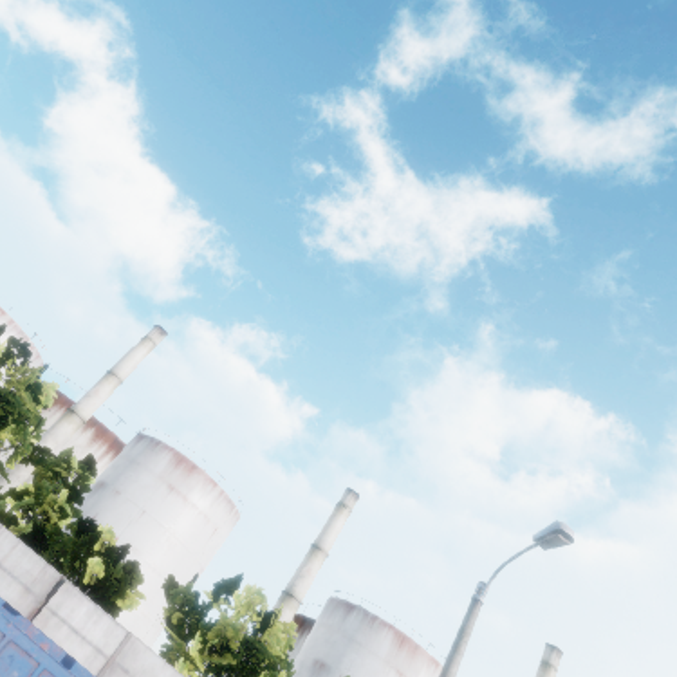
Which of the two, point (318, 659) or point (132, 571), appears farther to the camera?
point (318, 659)

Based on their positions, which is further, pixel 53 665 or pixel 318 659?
pixel 318 659

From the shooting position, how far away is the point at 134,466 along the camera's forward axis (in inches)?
2011

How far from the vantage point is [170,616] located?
2569 centimetres

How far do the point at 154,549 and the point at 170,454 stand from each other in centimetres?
801

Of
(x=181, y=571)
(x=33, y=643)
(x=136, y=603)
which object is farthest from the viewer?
(x=181, y=571)

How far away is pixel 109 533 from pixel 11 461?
5084 mm

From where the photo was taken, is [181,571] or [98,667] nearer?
[98,667]

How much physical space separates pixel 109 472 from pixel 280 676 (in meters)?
34.2

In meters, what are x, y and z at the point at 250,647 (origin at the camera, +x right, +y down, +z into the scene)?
(-3.74, 12.30, 23.76)

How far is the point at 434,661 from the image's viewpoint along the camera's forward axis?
176 ft

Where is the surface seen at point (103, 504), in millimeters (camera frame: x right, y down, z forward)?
(-20420, 14151, 48821)

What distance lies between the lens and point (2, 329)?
25.8 m

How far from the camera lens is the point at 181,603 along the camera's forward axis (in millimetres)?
24635

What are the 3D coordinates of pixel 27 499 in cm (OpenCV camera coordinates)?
(-1463, 746, 2622)

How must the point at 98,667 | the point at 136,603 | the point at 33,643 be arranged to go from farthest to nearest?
the point at 136,603
the point at 98,667
the point at 33,643

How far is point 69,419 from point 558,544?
45127mm

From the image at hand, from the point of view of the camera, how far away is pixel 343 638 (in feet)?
176

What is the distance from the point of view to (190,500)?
166 ft

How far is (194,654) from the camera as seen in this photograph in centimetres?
2128

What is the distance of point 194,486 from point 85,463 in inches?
931

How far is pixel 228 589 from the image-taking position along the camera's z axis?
25.1 m

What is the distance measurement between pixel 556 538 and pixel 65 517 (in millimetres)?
22310
